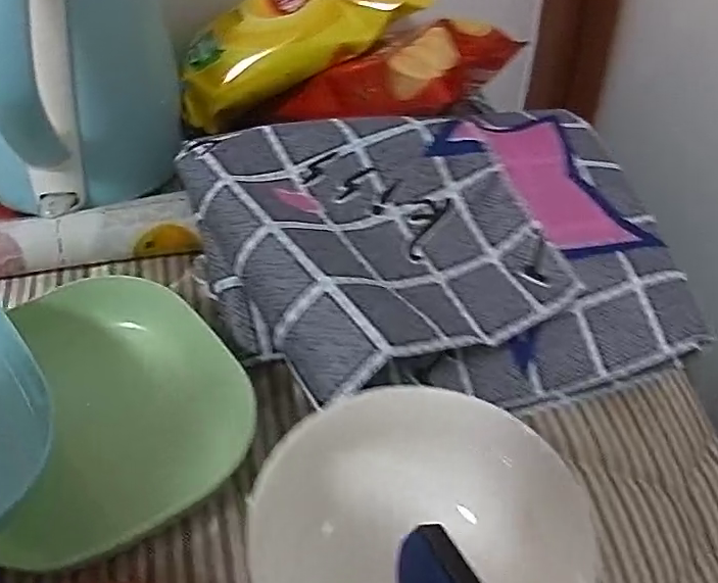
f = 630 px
Operator: Say which is nearer to the lens: point 15,237 or point 154,432.
Robot: point 154,432
Operator: How far is point 95,553 to point 641,47? Answer in centimetres. Number only.
Robot: 54.9
Operator: Any idea how far point 154,432 is from point 547,134? Answer in centimetres. Number only.
Robot: 29.5
Operator: How far back from the lens is point 95,553? Answer in centimetres. Number only.
Robot: 19.7
